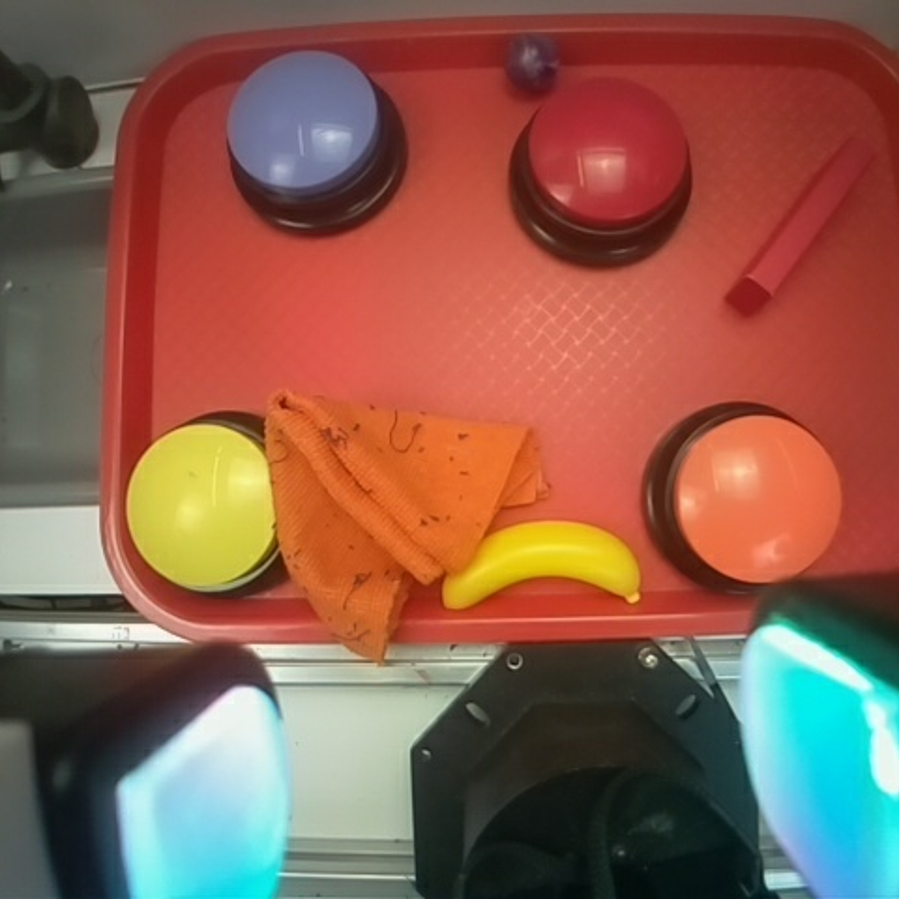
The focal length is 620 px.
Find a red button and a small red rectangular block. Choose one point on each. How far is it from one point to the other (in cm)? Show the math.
Red button: at (604, 158), depth ≈ 27.0 cm
Small red rectangular block: at (802, 223), depth ≈ 28.0 cm
Gap across the image ≈ 9.7 cm
Depth gap = 28.0 − 27.0 = 1.0 cm
Total distance = √(gap across the image² + depth gap²) = √(9.7² + 1.0²) = 9.8 cm
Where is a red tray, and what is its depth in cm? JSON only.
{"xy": [512, 319], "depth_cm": 30.0}
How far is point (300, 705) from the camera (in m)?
0.286
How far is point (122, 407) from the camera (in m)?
0.285
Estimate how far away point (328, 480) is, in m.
0.245
